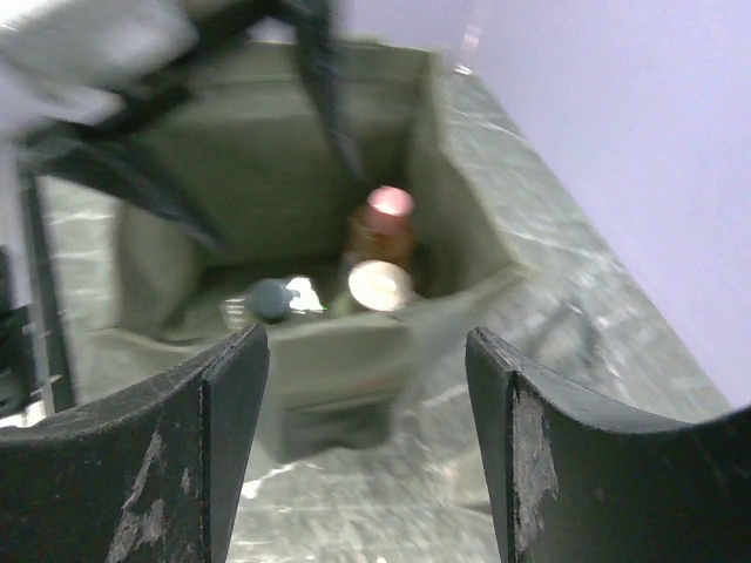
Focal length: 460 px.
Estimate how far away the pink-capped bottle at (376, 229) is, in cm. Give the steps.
Actual size: about 6.2 cm
Opposite edges: (348, 231), (413, 228)
Apparent size = sqrt((413 - 348)^2 + (231 - 228)^2) = 65 px
Distance from the camera = focal length * actual size / apparent size = 460 * 6.2 / 65 = 43.9 cm
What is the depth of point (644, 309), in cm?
63.7
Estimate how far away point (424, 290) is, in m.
0.453
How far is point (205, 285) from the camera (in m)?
0.529
